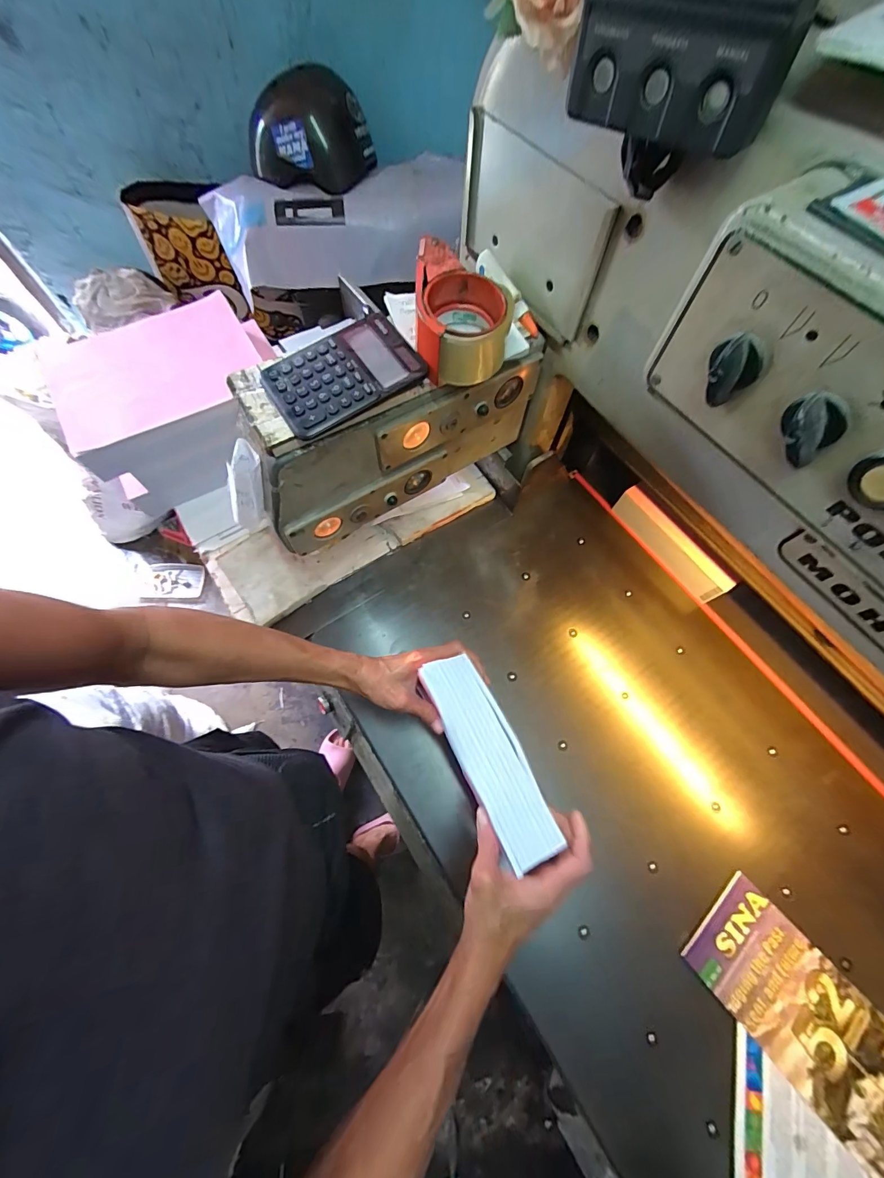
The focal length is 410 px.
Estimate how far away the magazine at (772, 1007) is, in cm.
45.5
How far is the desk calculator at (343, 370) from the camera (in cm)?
40.9
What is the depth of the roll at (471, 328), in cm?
41.1
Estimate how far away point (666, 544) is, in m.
0.643
